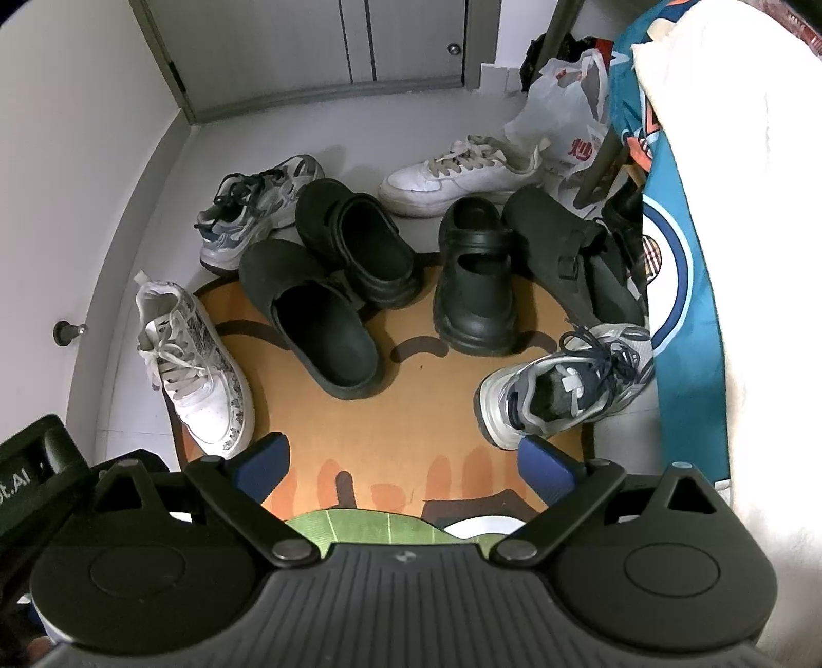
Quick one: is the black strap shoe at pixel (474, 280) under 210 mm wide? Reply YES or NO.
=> YES
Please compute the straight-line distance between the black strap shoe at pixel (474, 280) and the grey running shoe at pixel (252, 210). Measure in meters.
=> 0.336 m
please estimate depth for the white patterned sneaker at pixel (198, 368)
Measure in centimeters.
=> The white patterned sneaker at pixel (198, 368) sits about 42.6 cm away.
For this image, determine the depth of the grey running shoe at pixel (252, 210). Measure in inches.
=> Looks like 19.8 in.
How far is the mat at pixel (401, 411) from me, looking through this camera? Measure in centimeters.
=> 47.7 cm.
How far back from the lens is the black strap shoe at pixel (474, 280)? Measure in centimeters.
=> About 45.4 cm.
